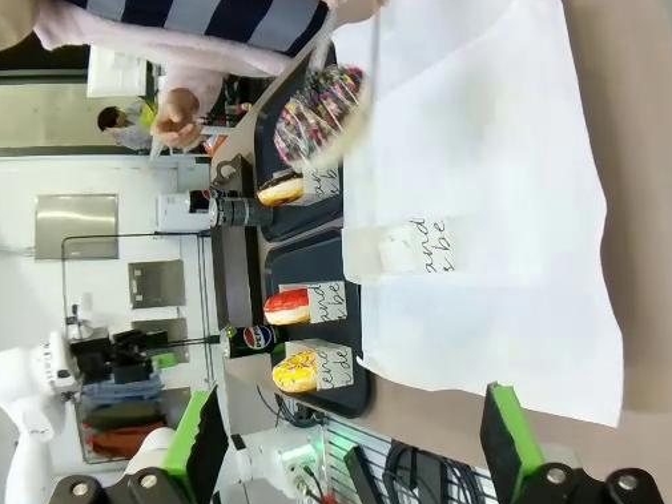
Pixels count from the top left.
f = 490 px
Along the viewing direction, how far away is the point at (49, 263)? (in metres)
3.38 metres

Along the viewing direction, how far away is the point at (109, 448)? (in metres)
3.20 metres

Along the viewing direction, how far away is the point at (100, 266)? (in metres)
3.55 metres

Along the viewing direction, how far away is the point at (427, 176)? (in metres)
0.46 metres

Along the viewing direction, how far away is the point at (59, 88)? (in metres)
3.44 metres

